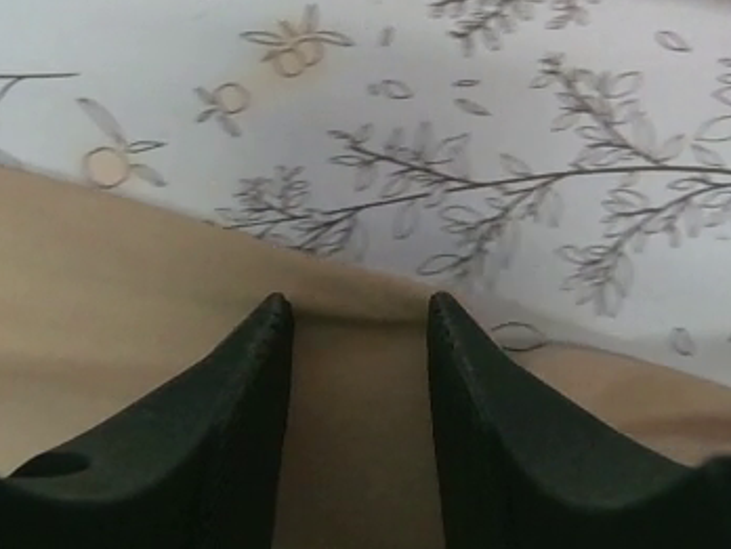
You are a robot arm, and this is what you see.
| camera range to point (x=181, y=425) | 0.089 m |
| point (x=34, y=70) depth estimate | 0.153 m |
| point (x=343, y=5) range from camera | 0.147 m |
